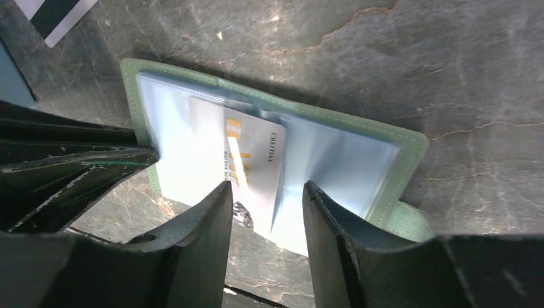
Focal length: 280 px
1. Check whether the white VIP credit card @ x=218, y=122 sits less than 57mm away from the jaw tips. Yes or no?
Yes
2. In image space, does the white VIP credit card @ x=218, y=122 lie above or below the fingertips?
In the image, the white VIP credit card @ x=218, y=122 is above the fingertips.
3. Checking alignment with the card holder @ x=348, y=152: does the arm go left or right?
Pretty sure it's right.
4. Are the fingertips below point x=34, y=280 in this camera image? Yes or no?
No.
